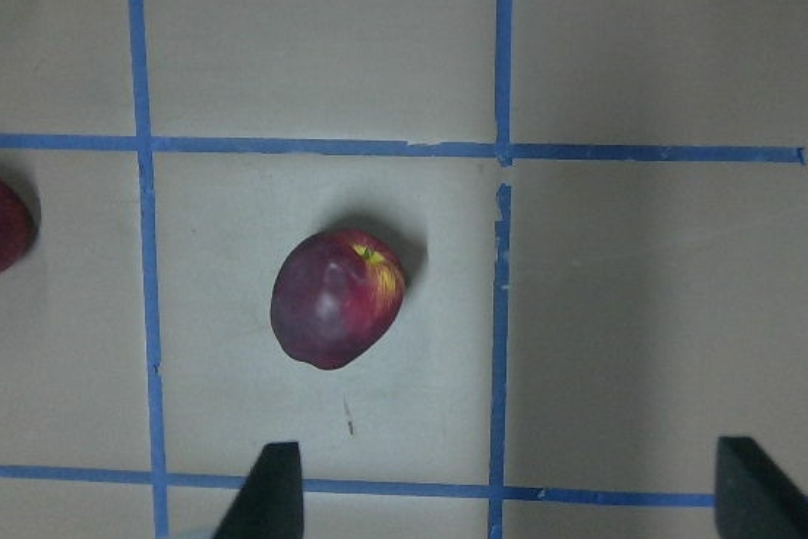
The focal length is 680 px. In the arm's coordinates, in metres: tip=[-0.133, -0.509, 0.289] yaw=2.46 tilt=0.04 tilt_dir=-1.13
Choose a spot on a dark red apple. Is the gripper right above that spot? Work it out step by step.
Dark red apple: at (6, 232)
Spot straight below the gripper: (488, 251)
Offset right in the picture ≈ -0.311 m
Offset up in the picture ≈ 0.020 m
Picture right, in the arm's axes = (cos(yaw), sin(yaw)) = (cos(2.46), sin(2.46)) = (-0.777, 0.630)
Picture up, in the arm's axes = (-sin(yaw), cos(yaw)) = (-0.630, -0.777)
Move = offset right × picture right + offset up × picture up = -0.311 × (-0.777, 0.630) + 0.020 × (-0.630, -0.777) = (0.229, -0.211) m
New position = tip + move = (-0.133, -0.509) + (0.229, -0.211) = (0.096, -0.720) m
Distance to move = √(0.229² + (-0.211)²) = 0.311 m
Lined up (within 0.02 m)? 0.311 ≥ 0.02, so no
